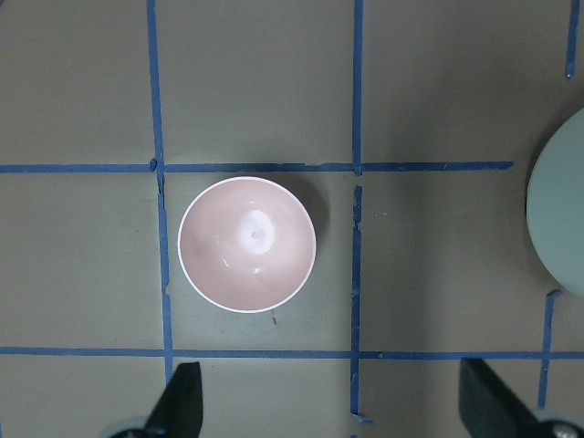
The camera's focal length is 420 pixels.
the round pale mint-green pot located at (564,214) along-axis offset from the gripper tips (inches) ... 11
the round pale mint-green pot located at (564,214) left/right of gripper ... right
